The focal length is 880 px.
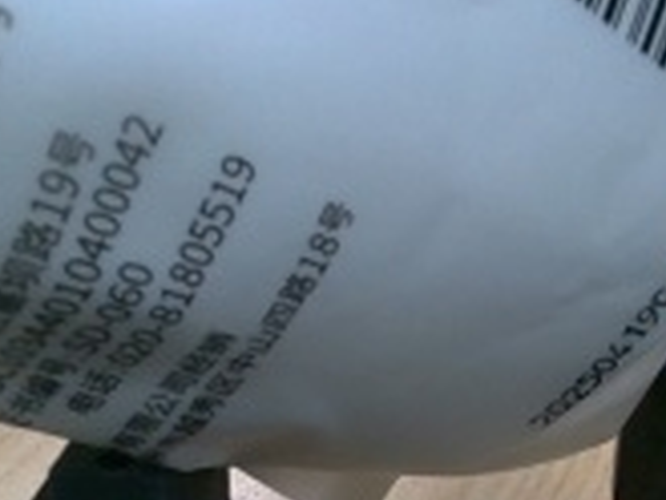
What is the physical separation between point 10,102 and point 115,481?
3.0cm

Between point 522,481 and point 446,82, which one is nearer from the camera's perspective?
point 446,82

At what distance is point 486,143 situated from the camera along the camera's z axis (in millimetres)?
64

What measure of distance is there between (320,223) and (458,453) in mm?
33

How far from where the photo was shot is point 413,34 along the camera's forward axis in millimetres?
60

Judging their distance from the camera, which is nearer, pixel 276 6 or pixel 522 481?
pixel 276 6

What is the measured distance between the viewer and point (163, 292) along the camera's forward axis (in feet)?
0.204

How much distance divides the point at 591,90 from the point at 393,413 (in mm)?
31

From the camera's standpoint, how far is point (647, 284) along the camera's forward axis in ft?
0.241

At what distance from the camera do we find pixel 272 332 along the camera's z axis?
6.7 centimetres

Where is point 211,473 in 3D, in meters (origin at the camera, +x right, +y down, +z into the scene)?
(-0.011, 0.020, 0.076)

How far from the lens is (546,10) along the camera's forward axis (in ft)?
0.207

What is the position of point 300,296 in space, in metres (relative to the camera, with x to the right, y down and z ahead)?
(-0.002, 0.004, 0.065)

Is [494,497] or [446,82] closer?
[446,82]

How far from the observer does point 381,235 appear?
0.208ft

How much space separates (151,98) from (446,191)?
0.85 inches

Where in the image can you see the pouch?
[147,163]

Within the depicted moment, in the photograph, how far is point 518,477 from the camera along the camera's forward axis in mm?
156
